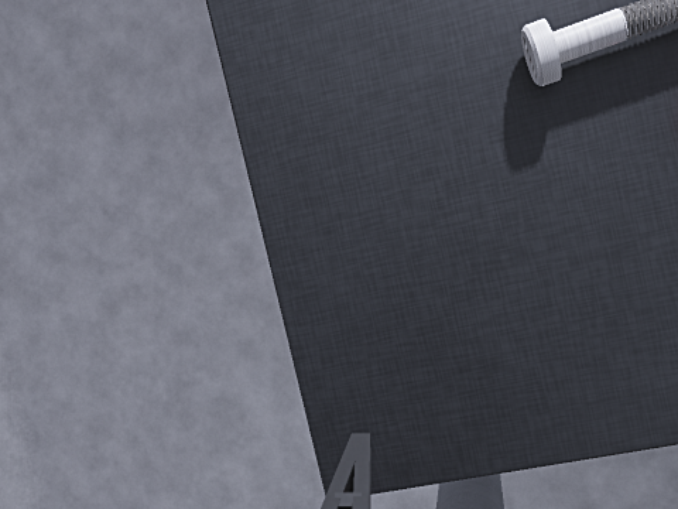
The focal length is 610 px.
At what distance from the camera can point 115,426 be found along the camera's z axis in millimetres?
1359

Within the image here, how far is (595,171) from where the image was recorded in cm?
38.4

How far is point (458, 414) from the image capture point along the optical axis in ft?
1.35

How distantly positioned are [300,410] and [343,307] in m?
0.89

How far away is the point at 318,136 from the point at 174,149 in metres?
0.94

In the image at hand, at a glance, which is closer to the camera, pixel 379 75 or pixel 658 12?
pixel 658 12

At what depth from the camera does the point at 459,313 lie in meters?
0.41

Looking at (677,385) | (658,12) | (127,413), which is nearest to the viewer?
(658,12)

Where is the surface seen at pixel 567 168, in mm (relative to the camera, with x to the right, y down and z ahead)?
(148, -55, 388)

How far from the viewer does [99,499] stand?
1.38 meters

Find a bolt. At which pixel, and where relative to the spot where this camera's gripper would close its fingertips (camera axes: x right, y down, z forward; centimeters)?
(601, 33), offset (10.8, -16.8, 23.8)

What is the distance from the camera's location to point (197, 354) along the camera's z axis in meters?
1.31

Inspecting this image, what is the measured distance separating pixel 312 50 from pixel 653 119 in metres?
0.23

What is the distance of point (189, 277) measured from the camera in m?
1.30

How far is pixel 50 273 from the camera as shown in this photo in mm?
1371

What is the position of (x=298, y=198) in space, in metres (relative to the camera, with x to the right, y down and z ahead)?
(-0.028, -0.039, 0.427)

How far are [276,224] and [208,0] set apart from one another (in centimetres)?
16.4
